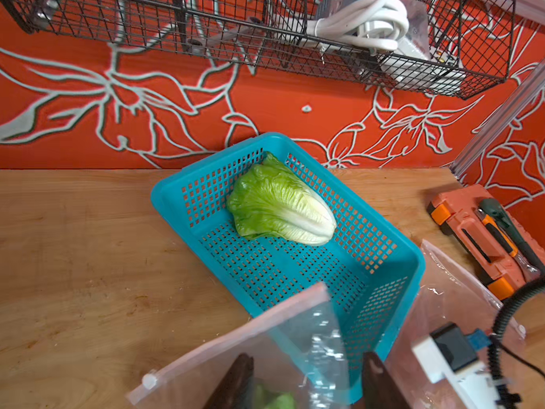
sideways offset of the teal basket at (157, 195) from fingertips: Left by 19.1cm.
the teal basket at (157, 195) along-axis offset from fingertips: 25.5cm.
